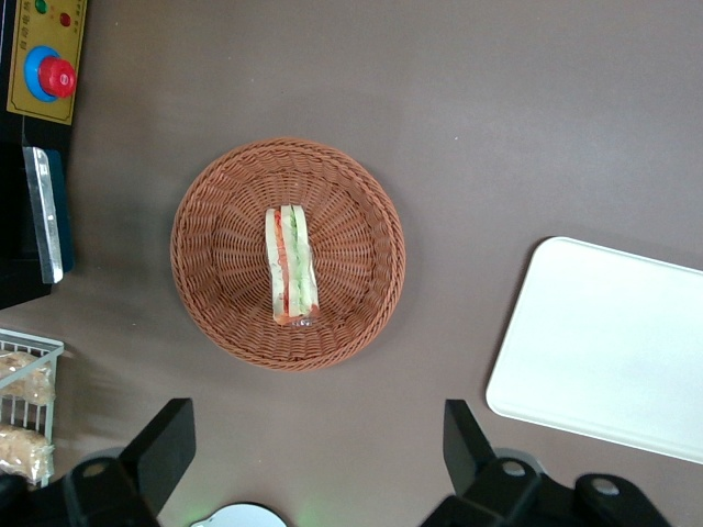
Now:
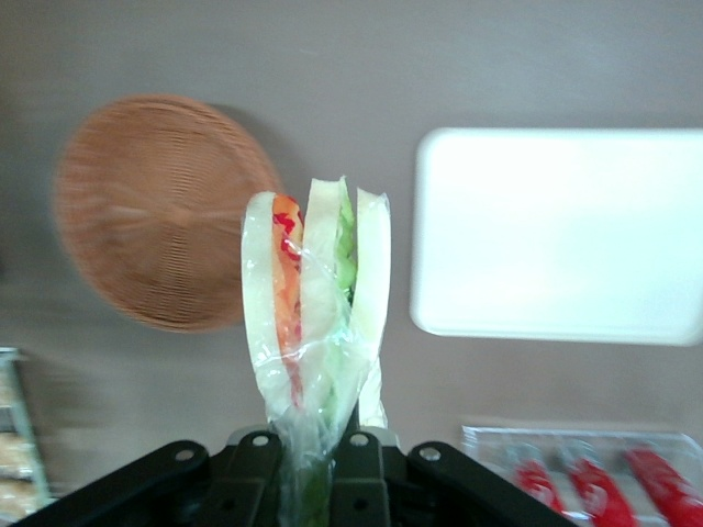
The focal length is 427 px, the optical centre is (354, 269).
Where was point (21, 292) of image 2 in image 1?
[93, 288]
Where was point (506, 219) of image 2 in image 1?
[590, 325]
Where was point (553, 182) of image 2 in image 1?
[638, 303]
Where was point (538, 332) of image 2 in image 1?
[592, 432]
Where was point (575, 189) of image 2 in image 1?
[655, 313]
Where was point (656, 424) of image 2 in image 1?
out of view
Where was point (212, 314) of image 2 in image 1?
[297, 356]
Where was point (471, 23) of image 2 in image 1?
[605, 153]
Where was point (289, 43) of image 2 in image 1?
[441, 126]
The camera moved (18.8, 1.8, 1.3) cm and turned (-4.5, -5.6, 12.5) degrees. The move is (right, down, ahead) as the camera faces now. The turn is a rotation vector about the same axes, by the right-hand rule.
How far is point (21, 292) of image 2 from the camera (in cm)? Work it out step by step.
In image 1: (93, 288)
Lens distortion: small
With the camera's turn undone = (93, 288) rotated by (4.5, 5.6, -12.5) degrees = (154, 303)
Disparity in x = 154 - 21 = 133 px
Pixels from centre = 154 - 354 = -200 px
Depth = (focal length · move right - pixels from centre · move ahead) / disparity = (427 · 18.8 - (-200) · 1.3) / 133 = (8027.6 - (-260)) / 133 = 8287.6 / 133 = 62.3 cm
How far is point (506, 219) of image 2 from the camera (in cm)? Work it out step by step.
In image 1: (590, 325)
Lens distortion: small
With the camera's turn undone = (590, 325) rotated by (4.5, 5.6, -12.5) degrees = (650, 234)
Disparity in x = 650 - 506 = 144 px
Pixels from centre = 650 - 354 = 296 px
Depth = (focal length · move right - pixels from centre · move ahead) / disparity = (427 · 18.8 - 296 · 1.3) / 144 = (8027.6 - 384.8) / 144 = 7642.8 / 144 = 53.1 cm
